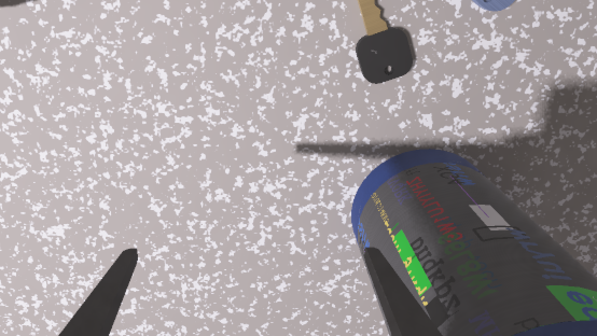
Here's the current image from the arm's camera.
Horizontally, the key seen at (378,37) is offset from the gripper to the right.
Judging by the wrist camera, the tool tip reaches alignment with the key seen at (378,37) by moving up.
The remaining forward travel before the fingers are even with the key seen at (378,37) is 74 millimetres.
